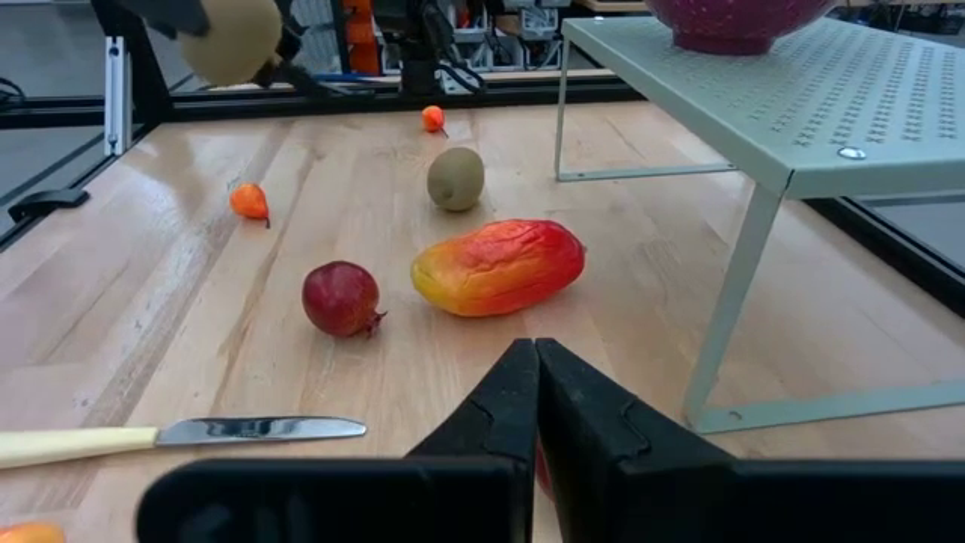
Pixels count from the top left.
(1) Is it untrue that the small orange fruit located at (249,202) is not left of the knife located at (27,447)?
Solution: No
(2) If every pixel's x is replaced by the image width minus x, which side of the small orange fruit located at (249,202) does the knife located at (27,447) land on, right or left?
Solution: Right
(3) Which is safer from a crop that removes the top part of the photo, the small orange fruit located at (249,202) or the knife located at (27,447)?
Solution: The knife
